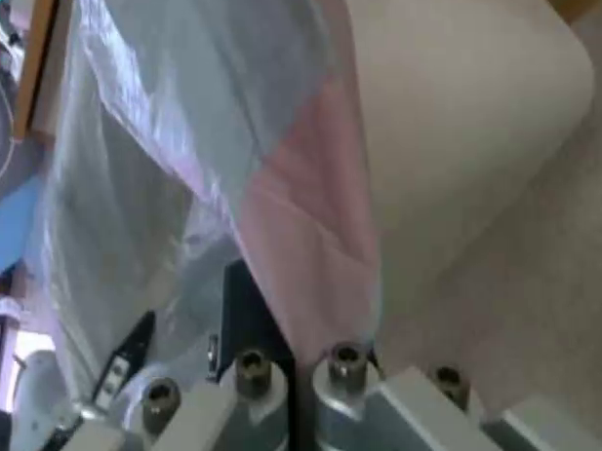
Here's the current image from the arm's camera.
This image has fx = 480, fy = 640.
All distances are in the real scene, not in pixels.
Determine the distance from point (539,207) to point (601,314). 3.6 inches
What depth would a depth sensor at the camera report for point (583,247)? 17.3 inches
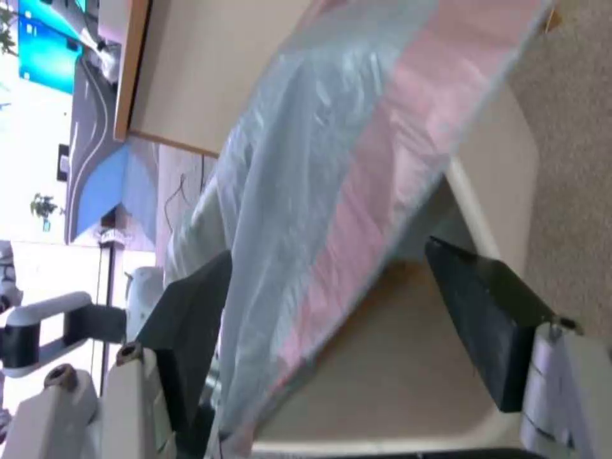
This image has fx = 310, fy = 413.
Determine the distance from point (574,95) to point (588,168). 2.8 inches
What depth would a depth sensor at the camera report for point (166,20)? 12.5 inches
